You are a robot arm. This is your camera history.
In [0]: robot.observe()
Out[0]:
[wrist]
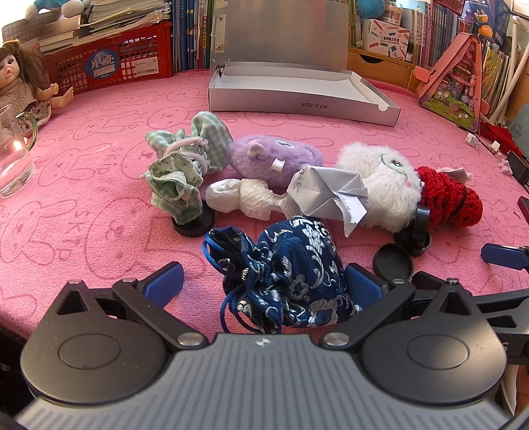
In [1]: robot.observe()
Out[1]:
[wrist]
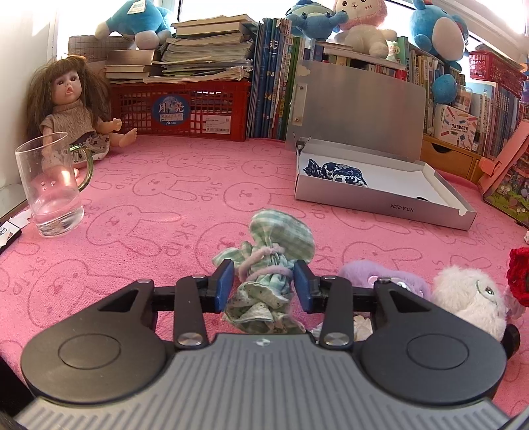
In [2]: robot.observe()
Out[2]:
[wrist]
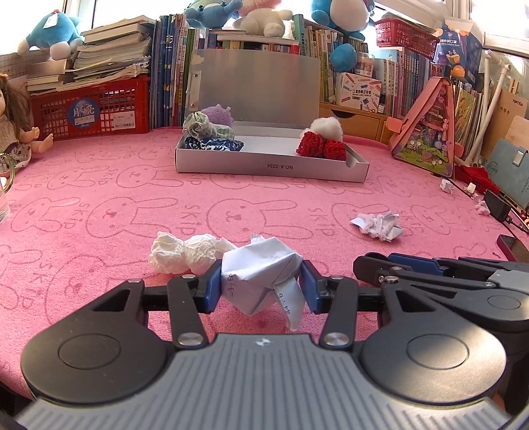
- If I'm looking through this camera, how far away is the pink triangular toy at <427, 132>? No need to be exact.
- 50 centimetres
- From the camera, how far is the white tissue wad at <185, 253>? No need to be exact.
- 16 centimetres
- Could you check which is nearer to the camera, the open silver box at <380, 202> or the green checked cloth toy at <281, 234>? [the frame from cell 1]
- the green checked cloth toy
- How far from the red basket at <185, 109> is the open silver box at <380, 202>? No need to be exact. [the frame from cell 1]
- 47 centimetres
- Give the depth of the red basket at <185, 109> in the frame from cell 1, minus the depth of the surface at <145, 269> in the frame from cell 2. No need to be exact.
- 35 centimetres
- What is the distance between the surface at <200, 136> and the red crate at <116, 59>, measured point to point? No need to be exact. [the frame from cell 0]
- 50 centimetres
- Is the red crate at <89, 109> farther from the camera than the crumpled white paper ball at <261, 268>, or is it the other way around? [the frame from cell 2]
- the red crate
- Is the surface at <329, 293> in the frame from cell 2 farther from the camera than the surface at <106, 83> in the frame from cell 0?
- no
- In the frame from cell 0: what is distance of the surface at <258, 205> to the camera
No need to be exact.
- 17 centimetres
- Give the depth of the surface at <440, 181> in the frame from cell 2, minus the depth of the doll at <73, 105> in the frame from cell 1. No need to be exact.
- 14 centimetres
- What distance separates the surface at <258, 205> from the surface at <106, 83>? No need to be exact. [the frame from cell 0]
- 59 centimetres
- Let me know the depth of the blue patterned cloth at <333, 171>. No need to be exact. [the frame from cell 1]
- 33 centimetres
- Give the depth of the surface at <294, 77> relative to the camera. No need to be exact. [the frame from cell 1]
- 50 centimetres
